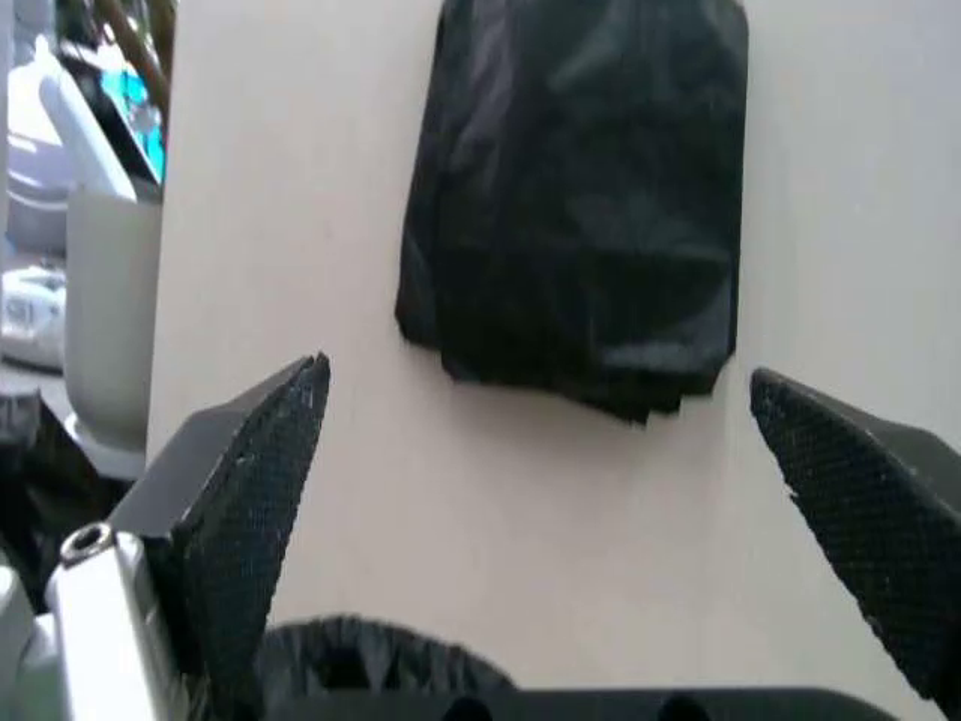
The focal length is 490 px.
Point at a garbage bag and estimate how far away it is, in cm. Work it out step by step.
Position in the image: (572, 244)
Edge pixels: (408, 199), (739, 212)
Apparent size = √((739 − 408)² + (212 − 199)²) = 331 px
Physical size ≈ 33.6 cm
Distance = focal length × physical size ÷ apparent size = 490 × 33.6 ÷ 331 = 49.7 cm
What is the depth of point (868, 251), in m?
0.431
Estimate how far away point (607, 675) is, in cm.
52.4
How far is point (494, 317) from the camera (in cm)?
49.4
